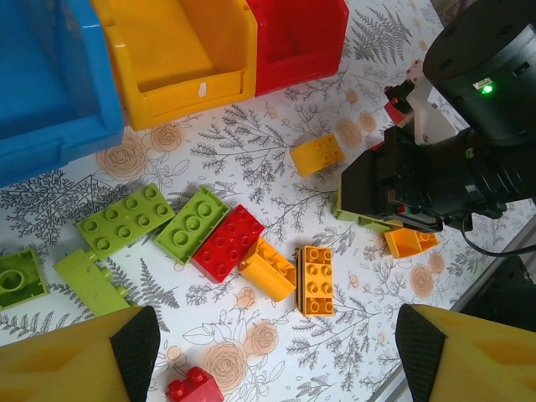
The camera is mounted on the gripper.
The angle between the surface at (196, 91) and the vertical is 43°.
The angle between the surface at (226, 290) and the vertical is 90°.
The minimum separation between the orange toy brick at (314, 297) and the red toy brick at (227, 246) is 45 millimetres.
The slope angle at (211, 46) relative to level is 87°.
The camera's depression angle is 59°.
